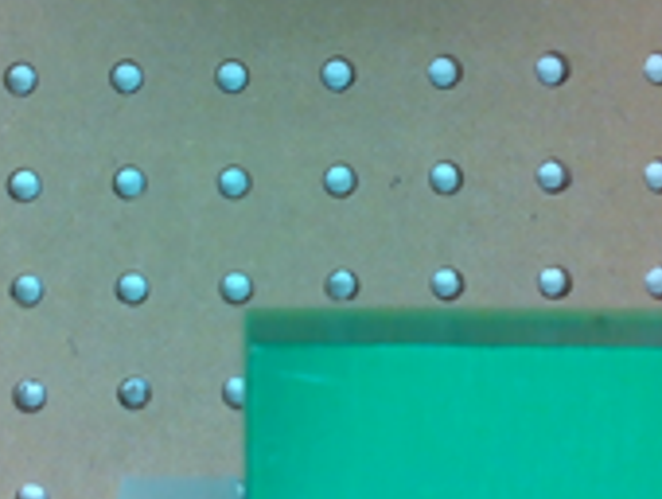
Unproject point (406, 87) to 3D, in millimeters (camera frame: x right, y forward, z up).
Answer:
(18, 286, 39)

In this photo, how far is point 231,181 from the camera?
11.27 inches

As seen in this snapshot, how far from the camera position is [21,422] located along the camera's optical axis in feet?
0.932

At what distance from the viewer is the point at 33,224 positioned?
0.281m

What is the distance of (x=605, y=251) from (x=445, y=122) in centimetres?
4.9

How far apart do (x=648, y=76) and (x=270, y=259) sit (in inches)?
3.92

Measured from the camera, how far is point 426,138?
28.8 centimetres

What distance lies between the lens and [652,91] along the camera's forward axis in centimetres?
29.2

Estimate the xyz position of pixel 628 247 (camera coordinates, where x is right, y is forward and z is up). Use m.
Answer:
(0.071, 0.294, 0.001)

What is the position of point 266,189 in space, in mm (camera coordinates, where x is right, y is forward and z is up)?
(-15, 285, 14)

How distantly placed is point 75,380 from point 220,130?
0.227 feet

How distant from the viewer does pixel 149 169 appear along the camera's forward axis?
0.282 meters

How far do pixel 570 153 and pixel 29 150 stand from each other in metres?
0.129

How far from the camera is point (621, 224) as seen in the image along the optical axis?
293 mm

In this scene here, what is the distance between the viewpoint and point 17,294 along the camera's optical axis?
0.926ft

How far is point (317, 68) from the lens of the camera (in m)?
0.284

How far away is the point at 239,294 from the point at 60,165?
53 millimetres
